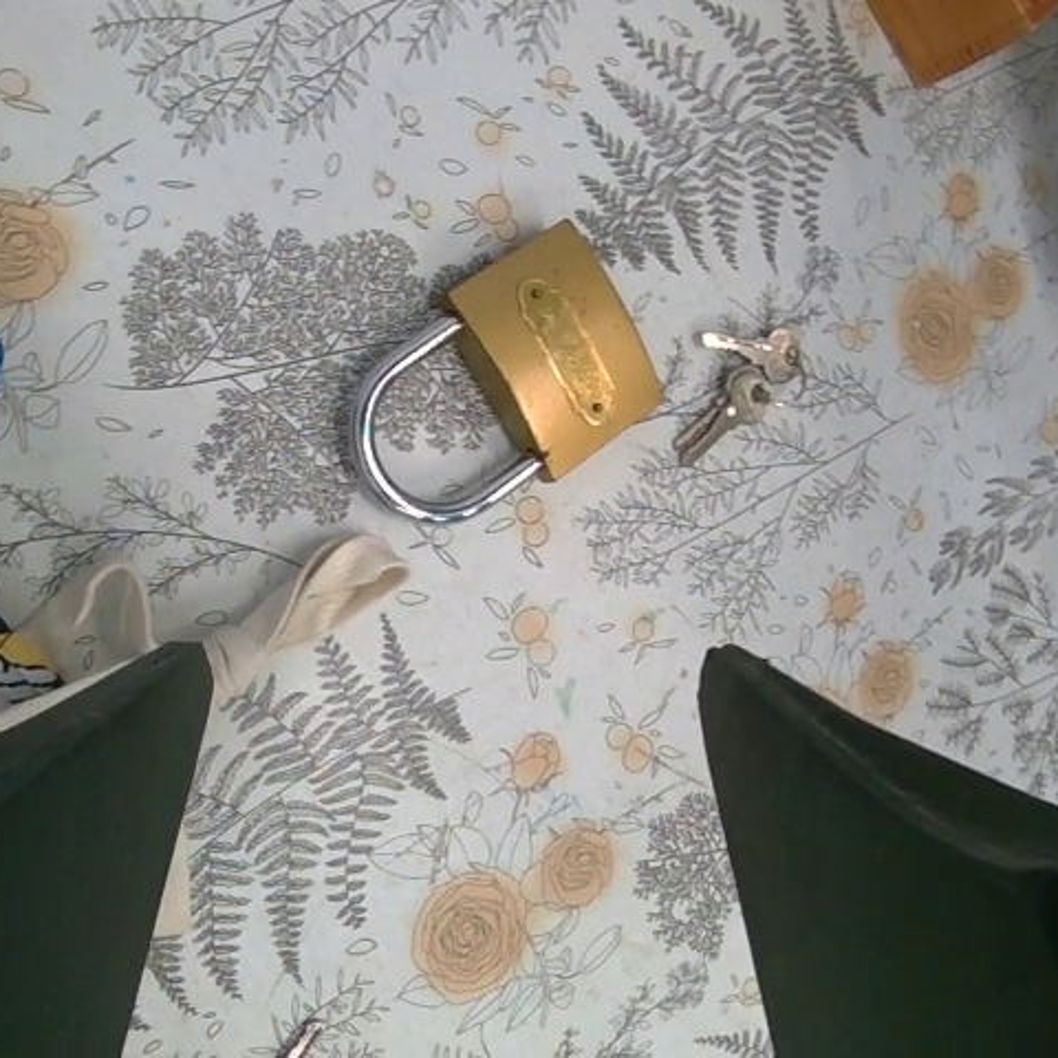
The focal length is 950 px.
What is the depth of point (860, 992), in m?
0.091
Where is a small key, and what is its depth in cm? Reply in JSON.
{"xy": [746, 402], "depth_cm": 33.3}
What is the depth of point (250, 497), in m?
0.270
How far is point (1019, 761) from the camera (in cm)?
39.6
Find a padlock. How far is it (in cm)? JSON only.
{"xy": [536, 320], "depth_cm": 28.6}
